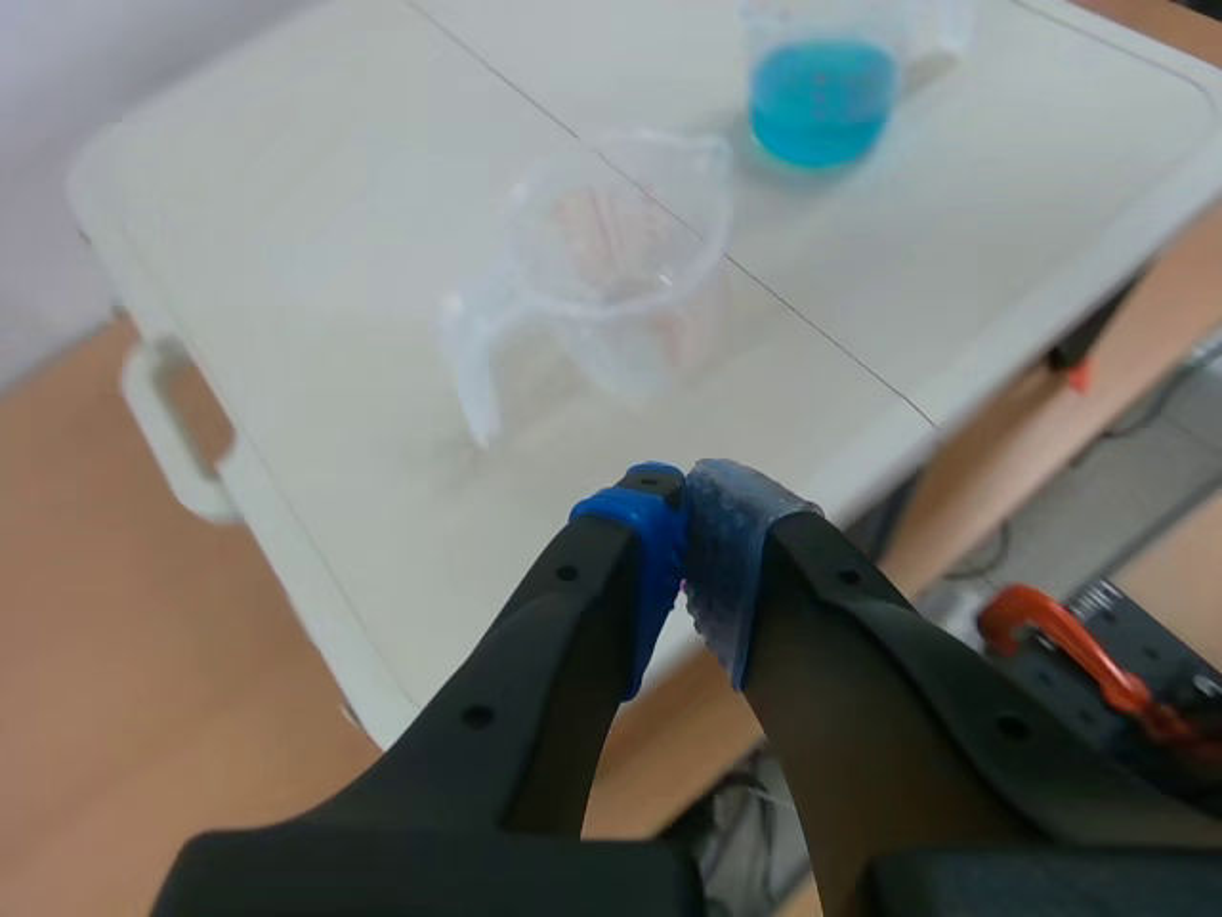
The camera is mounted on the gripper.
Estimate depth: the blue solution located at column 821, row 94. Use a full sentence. The z-distance from the camera to the blue solution located at column 821, row 94 is 368 mm.
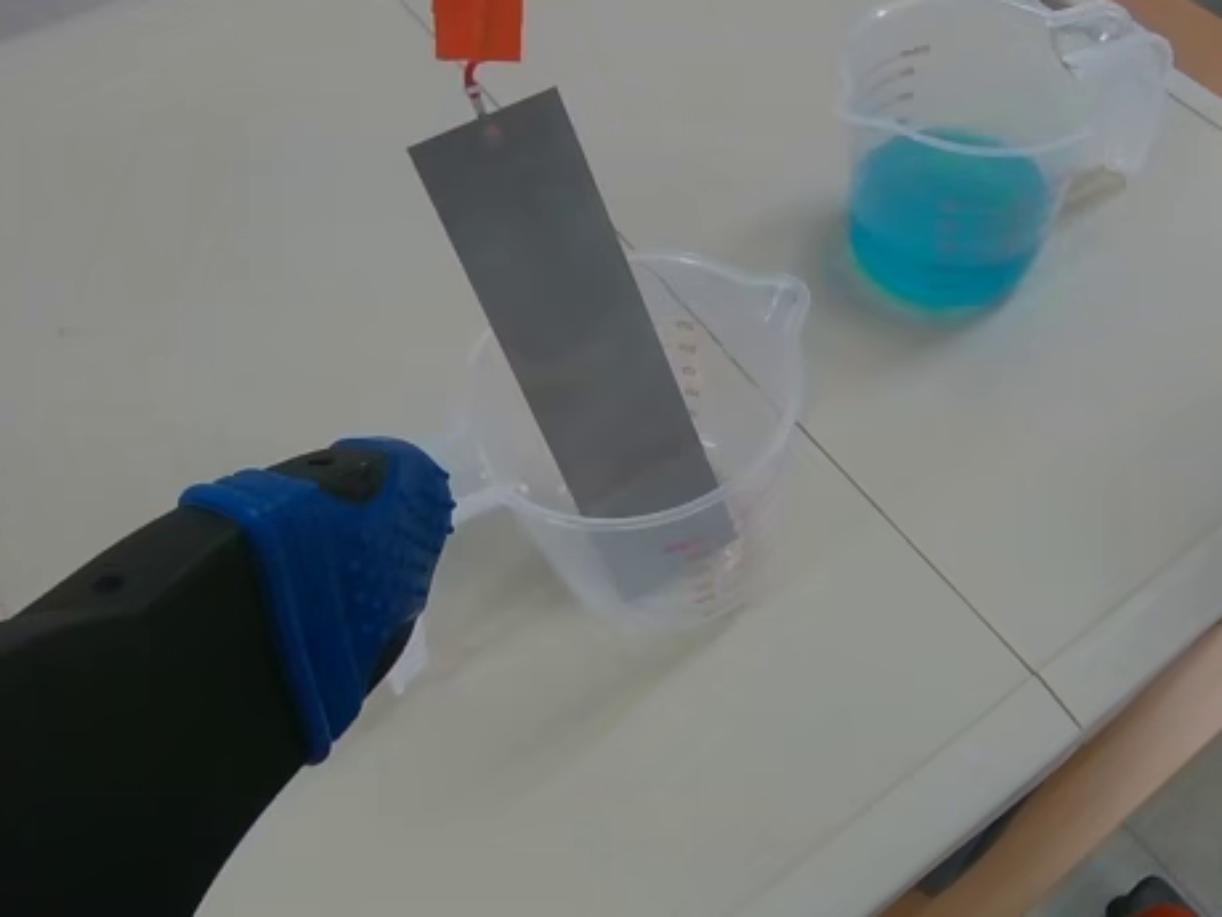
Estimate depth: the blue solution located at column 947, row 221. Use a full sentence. The z-distance from the camera to the blue solution located at column 947, row 221 is 366 mm.
